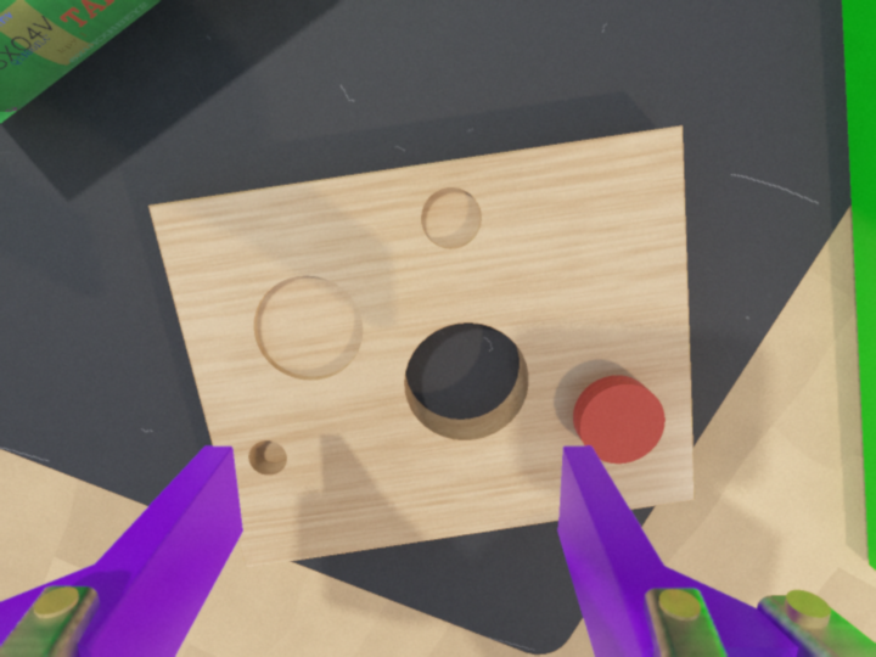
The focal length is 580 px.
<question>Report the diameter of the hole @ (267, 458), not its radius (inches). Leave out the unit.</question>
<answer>0.4</answer>
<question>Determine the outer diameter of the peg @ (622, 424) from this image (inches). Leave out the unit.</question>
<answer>0.9</answer>
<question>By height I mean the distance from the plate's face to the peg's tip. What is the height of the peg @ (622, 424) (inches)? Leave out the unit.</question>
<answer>0.3</answer>
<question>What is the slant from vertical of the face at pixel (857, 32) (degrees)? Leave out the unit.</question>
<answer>0</answer>
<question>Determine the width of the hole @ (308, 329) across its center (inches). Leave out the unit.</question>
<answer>1.1</answer>
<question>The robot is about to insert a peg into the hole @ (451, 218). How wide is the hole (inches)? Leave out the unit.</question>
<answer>0.6</answer>
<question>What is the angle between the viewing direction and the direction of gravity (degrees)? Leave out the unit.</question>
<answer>15</answer>
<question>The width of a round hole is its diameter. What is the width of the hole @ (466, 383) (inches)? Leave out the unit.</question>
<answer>1.4</answer>
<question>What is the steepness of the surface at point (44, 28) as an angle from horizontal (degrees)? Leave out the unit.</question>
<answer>68</answer>
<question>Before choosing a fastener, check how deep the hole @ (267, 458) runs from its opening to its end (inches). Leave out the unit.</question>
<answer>0.3</answer>
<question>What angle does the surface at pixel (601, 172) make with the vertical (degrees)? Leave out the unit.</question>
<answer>90</answer>
